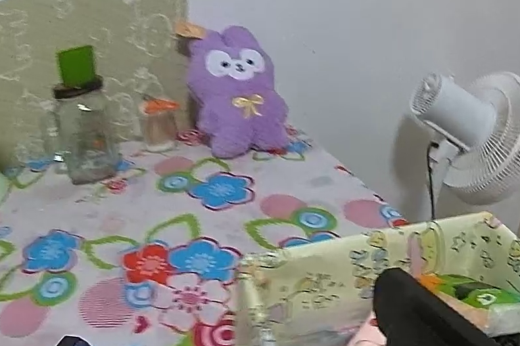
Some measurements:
> If every pixel's x were replaced by width minus x, which side would the white floor fan seen at x=490, y=126 land on, left or right?
A: left
B: right
A
> In standard image coordinates, is the x value of the white floor fan seen at x=490, y=126 less than half the image width?
A: yes
B: no
B
